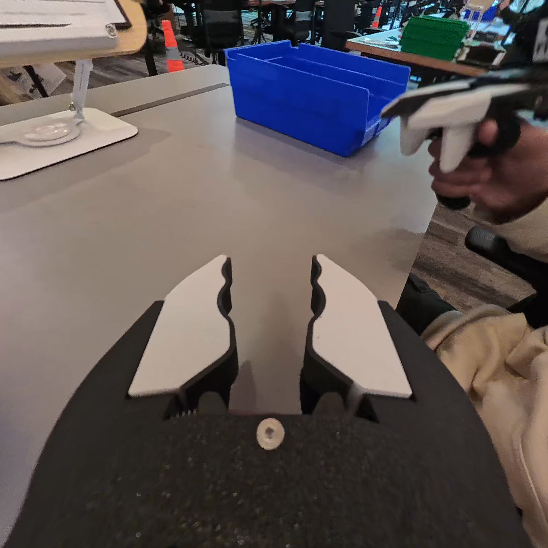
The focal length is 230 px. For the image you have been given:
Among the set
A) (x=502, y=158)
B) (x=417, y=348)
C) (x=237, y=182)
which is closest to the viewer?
(x=417, y=348)

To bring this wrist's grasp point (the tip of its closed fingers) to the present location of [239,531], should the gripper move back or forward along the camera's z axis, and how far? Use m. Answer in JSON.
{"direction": "back", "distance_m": 0.106}

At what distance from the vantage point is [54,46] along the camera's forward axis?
26.2 centimetres

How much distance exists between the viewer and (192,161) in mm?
366

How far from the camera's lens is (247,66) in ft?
1.313

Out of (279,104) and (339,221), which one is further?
(279,104)

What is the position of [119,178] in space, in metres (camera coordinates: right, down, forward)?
(-0.218, -0.135, 0.324)

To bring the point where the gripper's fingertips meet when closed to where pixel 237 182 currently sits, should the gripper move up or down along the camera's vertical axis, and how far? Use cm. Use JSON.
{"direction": "up", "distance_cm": 12.6}

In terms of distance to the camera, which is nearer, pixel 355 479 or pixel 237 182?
pixel 355 479

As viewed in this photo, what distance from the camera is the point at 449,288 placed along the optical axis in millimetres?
1186

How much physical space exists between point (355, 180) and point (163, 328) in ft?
1.233

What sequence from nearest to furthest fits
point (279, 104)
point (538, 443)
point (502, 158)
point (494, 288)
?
point (538, 443), point (502, 158), point (279, 104), point (494, 288)

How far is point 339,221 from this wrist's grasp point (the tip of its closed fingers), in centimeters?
19.2

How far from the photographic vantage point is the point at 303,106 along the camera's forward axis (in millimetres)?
391

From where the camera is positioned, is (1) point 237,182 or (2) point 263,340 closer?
(2) point 263,340

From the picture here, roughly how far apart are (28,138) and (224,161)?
0.294m

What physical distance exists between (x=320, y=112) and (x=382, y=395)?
440 mm

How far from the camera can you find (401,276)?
254 millimetres

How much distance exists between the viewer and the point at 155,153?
374mm

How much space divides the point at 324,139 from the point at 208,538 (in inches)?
18.86

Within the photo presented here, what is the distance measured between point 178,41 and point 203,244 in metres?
5.314

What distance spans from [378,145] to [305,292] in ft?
1.297

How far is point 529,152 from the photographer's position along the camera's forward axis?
21.8cm

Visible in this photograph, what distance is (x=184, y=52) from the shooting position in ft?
11.468

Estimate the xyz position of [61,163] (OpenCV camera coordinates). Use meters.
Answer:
(-0.309, -0.161, 0.335)

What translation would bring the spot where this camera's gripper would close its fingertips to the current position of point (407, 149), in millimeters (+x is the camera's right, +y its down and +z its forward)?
(147, -127, 109)

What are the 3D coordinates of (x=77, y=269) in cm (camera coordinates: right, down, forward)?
(-19.4, -0.4, 22.7)
